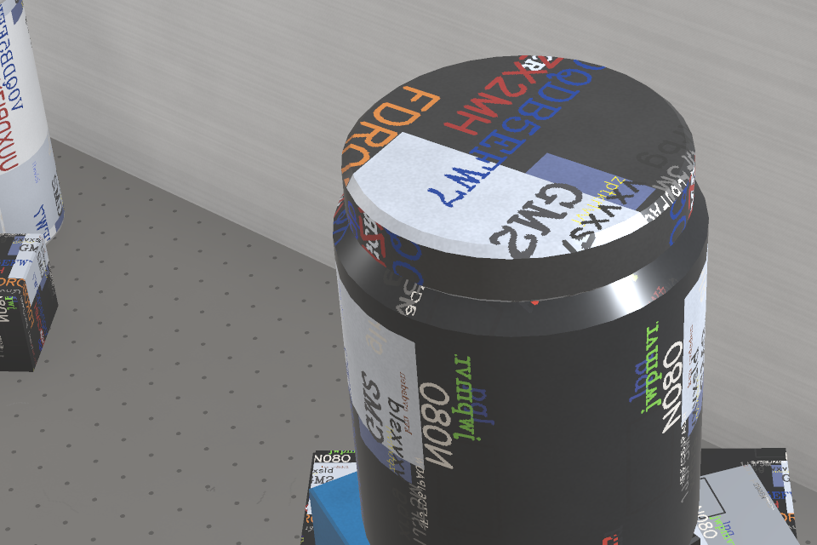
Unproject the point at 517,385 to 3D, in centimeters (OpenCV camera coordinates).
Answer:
(2.3, 2.4, 44.6)

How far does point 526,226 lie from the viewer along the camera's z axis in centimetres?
43.5

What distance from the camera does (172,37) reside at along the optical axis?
0.83 m

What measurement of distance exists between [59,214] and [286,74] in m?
0.13

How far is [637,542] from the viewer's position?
0.48 metres

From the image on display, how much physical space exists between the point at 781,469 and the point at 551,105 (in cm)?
22.3

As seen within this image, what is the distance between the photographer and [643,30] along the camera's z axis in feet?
2.18

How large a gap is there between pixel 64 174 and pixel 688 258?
0.50 meters

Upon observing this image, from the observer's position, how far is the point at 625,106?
468mm

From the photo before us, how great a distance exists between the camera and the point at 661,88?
2.206ft

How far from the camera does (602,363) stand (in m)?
0.45

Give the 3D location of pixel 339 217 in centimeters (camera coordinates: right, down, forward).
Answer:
(-1.6, -1.2, 47.3)

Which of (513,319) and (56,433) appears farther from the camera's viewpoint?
(56,433)

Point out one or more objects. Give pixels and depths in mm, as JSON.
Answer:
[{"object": "jar", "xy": [523, 308], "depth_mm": 438}]

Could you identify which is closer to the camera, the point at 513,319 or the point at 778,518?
the point at 513,319

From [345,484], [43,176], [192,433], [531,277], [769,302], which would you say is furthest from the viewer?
[43,176]

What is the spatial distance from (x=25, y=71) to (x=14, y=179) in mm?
44

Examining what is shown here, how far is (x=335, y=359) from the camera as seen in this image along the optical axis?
79.6 centimetres
